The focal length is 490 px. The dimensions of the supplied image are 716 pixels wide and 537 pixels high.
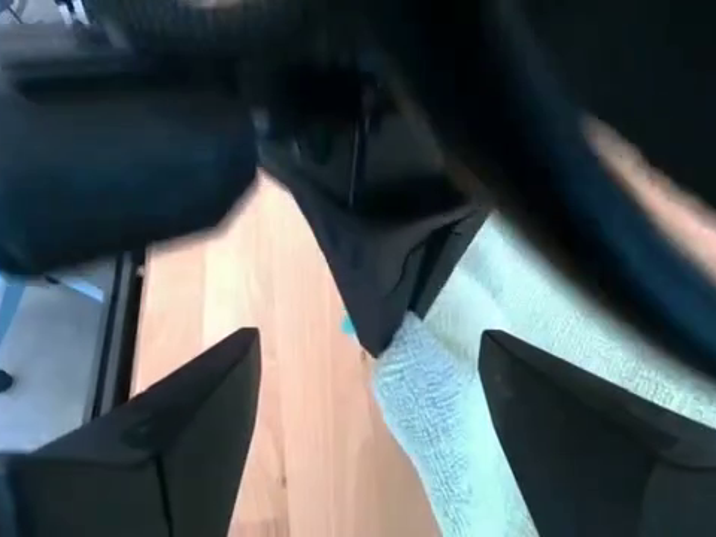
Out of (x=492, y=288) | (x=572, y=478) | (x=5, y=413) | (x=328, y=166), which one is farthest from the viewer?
(x=5, y=413)

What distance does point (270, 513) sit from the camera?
0.762ft

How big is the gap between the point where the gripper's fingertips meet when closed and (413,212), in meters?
0.033

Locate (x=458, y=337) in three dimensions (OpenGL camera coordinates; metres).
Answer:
(0.052, -0.036, -0.254)

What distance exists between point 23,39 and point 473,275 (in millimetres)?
251

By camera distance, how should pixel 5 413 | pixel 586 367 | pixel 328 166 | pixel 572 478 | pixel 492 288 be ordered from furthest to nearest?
1. pixel 5 413
2. pixel 492 288
3. pixel 586 367
4. pixel 328 166
5. pixel 572 478

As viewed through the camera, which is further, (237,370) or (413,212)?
(413,212)

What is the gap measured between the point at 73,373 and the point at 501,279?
141.7cm

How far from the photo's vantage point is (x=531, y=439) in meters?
0.087

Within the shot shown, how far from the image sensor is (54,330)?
1.435 m

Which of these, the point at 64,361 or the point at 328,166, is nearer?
the point at 328,166

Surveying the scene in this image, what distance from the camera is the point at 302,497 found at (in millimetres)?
233

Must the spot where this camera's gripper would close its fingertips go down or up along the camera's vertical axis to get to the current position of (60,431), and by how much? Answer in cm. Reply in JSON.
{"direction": "down", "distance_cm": 41.5}

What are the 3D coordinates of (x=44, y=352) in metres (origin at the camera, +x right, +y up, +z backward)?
(-0.941, -0.253, -1.395)

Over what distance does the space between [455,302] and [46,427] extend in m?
1.389

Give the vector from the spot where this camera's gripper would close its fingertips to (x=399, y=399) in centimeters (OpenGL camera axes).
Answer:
(0.8, -2.2, -4.3)

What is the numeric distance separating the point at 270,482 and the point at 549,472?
191 mm

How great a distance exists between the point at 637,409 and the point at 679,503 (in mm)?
17

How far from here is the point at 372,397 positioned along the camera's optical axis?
25.4 centimetres

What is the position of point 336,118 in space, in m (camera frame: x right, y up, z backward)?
(-0.004, 0.030, -0.097)

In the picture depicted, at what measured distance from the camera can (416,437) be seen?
0.156 m

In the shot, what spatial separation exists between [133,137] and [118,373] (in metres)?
0.284

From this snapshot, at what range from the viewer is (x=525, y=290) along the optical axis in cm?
26.7

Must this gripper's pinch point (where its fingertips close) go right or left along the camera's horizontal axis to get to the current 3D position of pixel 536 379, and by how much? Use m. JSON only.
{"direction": "right", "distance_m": 0.026}

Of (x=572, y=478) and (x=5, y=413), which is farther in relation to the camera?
(x=5, y=413)

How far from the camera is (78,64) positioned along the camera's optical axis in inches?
2.05

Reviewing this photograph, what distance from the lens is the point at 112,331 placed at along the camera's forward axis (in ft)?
1.028
